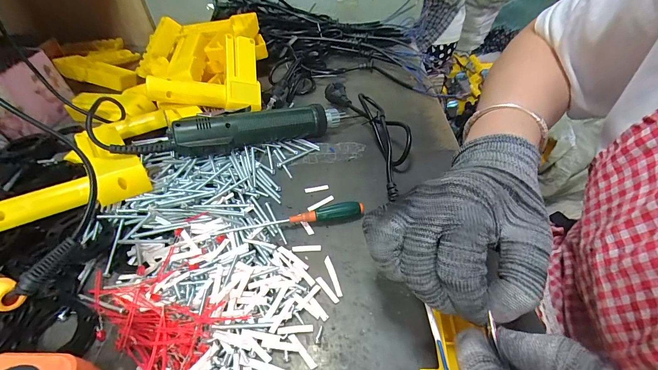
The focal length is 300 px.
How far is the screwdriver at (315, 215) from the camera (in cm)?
30.8
